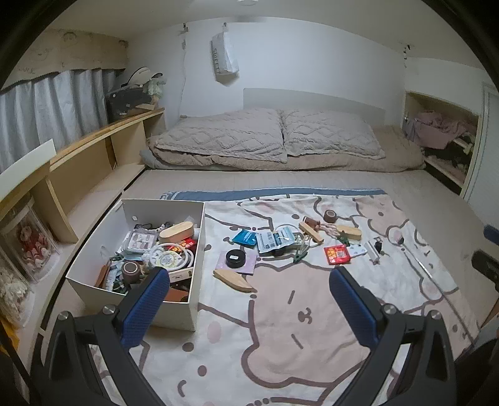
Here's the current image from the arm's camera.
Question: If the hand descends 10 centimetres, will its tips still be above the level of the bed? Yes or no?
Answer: Yes

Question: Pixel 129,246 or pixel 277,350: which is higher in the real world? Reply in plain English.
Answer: It's pixel 129,246.

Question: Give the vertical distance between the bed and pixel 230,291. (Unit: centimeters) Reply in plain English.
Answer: Its height is 0.0 centimetres.

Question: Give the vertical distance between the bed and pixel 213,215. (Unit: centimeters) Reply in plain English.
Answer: Its height is 1.6 centimetres.

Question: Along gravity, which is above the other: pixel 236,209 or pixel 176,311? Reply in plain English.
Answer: Pixel 176,311 is higher.

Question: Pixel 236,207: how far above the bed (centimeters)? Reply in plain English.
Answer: It's 1.9 centimetres up.

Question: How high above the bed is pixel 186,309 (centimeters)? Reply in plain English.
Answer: It's 9.7 centimetres up.

